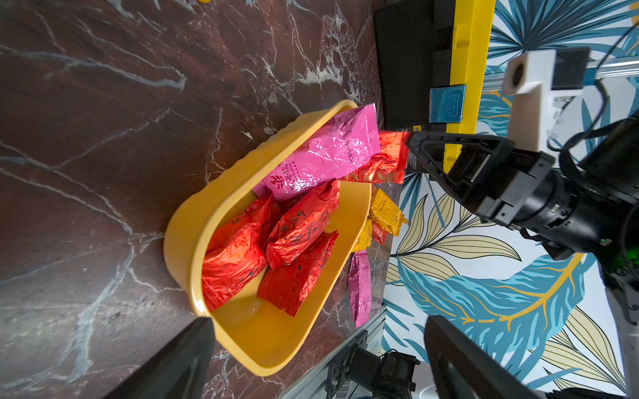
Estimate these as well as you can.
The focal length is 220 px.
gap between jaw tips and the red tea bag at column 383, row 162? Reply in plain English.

Distance from the fingertips to the red tea bag at column 383, row 162: 18.9 cm.

